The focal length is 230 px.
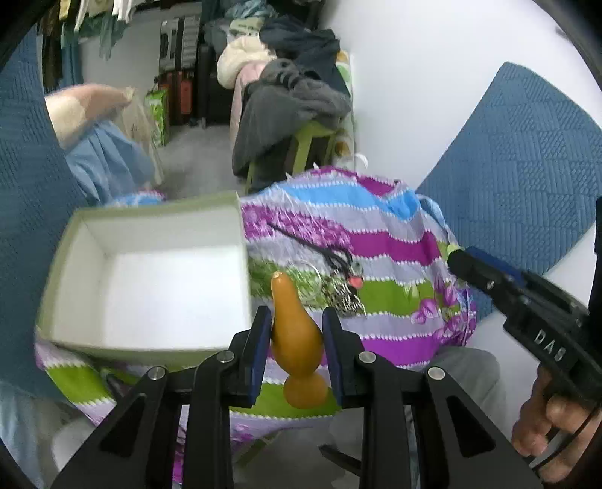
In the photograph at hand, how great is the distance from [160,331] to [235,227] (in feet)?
0.580

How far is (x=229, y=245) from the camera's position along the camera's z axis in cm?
34.5

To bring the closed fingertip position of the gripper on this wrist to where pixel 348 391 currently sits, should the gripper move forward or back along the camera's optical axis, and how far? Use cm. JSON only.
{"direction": "back", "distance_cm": 6.7}

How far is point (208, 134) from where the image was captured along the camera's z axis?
1342mm

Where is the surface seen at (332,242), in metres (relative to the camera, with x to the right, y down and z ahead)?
(0.063, -0.017, 0.402)

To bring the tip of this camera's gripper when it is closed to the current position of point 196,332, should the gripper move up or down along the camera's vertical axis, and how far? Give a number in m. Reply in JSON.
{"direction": "down", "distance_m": 0.068}

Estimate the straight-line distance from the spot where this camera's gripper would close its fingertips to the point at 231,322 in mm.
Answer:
182

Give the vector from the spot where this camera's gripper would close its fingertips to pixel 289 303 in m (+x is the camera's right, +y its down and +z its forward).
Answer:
(-0.003, -0.010, -0.017)

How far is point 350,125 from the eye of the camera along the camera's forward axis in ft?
2.804

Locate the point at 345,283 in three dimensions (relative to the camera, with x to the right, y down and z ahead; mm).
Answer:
(73, 46, 334)

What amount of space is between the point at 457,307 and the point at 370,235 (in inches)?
8.83

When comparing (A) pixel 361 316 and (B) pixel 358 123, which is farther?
(B) pixel 358 123

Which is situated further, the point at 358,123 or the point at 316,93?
the point at 358,123

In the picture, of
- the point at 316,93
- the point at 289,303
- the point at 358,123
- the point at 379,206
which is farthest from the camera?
the point at 358,123

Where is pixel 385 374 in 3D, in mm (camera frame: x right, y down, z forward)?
(29, 40, 64)

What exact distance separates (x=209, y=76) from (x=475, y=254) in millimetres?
1571

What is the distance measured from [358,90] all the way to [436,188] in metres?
0.644

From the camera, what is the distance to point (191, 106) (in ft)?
4.133

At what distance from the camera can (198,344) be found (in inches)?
10.14

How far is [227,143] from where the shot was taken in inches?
51.35

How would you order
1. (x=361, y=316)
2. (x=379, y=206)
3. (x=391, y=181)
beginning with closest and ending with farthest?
(x=361, y=316)
(x=379, y=206)
(x=391, y=181)

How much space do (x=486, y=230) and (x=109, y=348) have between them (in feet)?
1.939

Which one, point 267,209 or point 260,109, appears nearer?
point 267,209

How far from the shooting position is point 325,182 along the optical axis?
487mm

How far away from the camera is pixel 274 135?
709mm

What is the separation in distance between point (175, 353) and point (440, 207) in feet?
1.831

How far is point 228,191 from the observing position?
104.1 centimetres
